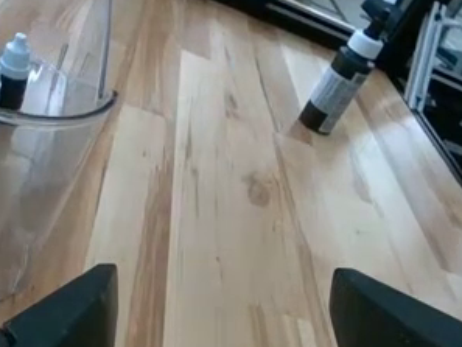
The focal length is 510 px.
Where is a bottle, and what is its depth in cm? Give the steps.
Location: (346, 75)
Edge pixels: (310, 127), (386, 13)
Span in the image = √((386 − 310)² + (127 − 13)²) = 137 px
Physical span ≈ 12.1 cm
Distance = focal length × physical span / span in the image = 510 × 12.1 / 137 = 45.0 cm
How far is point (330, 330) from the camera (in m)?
0.287
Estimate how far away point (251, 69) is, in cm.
54.9
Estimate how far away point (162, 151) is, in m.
0.359
